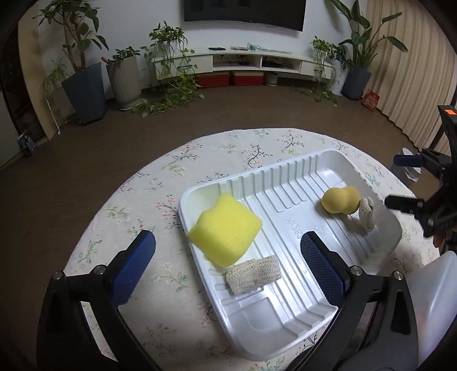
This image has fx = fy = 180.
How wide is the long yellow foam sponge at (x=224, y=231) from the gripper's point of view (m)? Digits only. 0.054
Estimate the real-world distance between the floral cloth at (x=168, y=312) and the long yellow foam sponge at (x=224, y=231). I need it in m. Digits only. 0.105
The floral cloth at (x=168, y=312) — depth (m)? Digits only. 0.134
